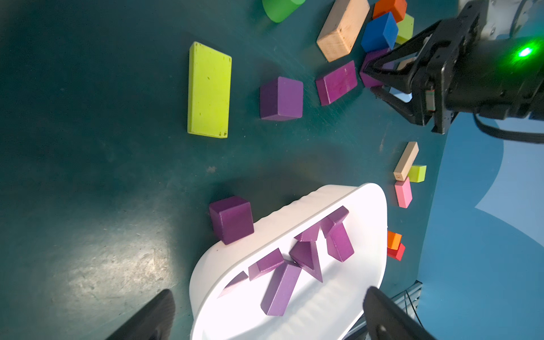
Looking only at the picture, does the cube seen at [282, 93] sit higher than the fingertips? Yes
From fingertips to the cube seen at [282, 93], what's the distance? Around 14.1 cm
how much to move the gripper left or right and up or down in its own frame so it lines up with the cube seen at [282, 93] 1.2 cm right; 7.9 cm up
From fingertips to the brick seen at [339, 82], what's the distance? Around 22.2 cm
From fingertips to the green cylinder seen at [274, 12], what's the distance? Around 20.7 cm
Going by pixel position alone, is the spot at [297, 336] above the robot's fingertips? No
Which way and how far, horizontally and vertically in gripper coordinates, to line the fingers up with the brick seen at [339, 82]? 8.3 cm right; 8.7 cm up
